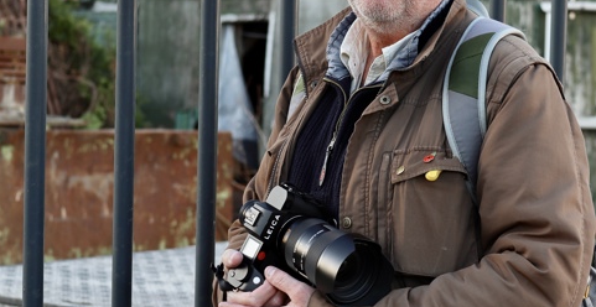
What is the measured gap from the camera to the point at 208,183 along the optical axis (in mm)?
2226

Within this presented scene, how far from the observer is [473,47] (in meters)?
1.94

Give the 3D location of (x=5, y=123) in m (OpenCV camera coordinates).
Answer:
(-2.51, -0.26, 9.31)

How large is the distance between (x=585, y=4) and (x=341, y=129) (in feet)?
41.7

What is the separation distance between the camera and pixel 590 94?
47.9 feet

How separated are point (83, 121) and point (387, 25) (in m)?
8.59

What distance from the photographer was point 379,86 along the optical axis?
1.99 metres

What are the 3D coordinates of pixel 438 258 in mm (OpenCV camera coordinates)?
(237, 177, 1852)

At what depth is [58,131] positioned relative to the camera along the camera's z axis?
913 centimetres

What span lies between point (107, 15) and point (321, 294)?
13.9 metres

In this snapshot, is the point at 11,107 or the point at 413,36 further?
the point at 11,107

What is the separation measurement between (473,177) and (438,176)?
2.6 inches

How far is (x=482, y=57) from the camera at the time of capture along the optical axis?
191 centimetres

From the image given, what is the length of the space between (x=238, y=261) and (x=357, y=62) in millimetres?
468

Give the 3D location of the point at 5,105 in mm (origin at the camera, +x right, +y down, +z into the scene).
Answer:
(-2538, -414, 9419)

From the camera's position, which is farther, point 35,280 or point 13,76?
point 13,76

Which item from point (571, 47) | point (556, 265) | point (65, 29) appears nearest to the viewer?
point (556, 265)

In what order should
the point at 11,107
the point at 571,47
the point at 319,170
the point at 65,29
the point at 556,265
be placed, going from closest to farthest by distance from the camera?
the point at 556,265
the point at 319,170
the point at 11,107
the point at 65,29
the point at 571,47

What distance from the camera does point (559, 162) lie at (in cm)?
180

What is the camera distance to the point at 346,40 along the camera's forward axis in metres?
2.17

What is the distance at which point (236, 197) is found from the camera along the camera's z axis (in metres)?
12.6

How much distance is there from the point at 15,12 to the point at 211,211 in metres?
9.77

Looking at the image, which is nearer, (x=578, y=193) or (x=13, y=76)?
(x=578, y=193)
